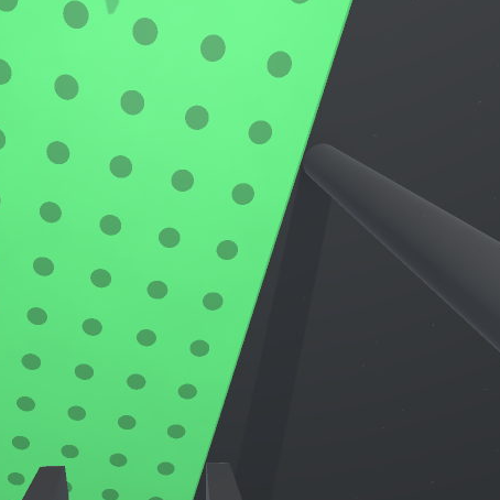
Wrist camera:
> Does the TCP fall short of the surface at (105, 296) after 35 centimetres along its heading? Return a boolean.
false
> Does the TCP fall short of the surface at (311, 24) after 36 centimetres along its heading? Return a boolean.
false
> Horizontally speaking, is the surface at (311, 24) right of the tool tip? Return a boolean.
true
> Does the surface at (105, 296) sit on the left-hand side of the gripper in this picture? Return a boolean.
true
